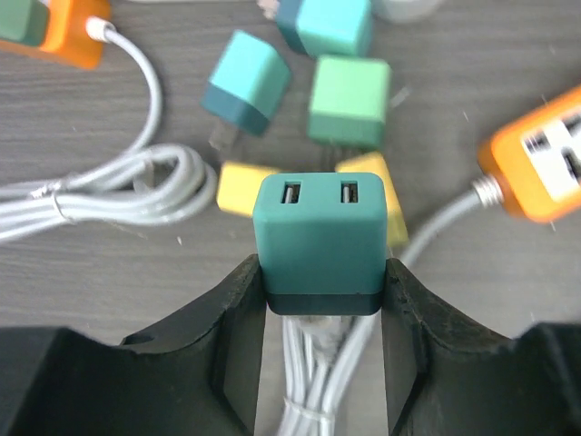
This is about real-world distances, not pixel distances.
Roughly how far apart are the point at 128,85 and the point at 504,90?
0.234 metres

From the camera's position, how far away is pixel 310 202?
0.118m

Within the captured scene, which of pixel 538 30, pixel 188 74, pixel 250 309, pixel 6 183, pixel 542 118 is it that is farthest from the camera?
pixel 6 183

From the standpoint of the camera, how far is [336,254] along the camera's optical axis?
0.119m

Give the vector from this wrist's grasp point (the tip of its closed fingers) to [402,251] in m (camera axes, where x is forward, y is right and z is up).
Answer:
(0.069, 0.052, 0.000)

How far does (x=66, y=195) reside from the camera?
238 mm

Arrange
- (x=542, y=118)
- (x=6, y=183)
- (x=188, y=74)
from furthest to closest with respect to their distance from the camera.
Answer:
1. (x=6, y=183)
2. (x=188, y=74)
3. (x=542, y=118)

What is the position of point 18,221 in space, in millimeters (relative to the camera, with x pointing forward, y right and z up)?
(244, -158, -2)

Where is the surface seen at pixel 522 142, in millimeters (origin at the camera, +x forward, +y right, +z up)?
(180, 113, 37)

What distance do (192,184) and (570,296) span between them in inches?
8.60

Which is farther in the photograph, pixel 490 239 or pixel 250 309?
pixel 490 239

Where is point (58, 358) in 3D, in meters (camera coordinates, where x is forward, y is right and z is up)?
(0.040, -0.022, -0.014)

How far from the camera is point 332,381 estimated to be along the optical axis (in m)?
0.214

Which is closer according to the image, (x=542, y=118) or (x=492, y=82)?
(x=542, y=118)

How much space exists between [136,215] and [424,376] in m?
0.193

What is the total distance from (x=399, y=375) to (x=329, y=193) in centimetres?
5.5

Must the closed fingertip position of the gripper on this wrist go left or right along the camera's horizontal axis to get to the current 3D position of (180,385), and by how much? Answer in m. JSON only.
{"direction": "left", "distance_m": 0.029}

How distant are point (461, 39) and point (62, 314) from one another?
0.314 metres

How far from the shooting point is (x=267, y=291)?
0.133m

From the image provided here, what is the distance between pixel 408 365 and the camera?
0.086m

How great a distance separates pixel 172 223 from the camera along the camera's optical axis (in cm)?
26.2

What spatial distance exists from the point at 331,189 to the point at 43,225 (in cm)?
20.4

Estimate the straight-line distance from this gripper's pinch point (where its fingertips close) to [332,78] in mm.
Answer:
111

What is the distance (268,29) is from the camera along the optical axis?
0.800ft

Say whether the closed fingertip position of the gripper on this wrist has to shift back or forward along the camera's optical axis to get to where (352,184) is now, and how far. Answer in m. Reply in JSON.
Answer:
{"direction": "back", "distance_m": 0.025}

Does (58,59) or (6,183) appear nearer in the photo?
(58,59)

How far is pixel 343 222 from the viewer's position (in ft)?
0.370
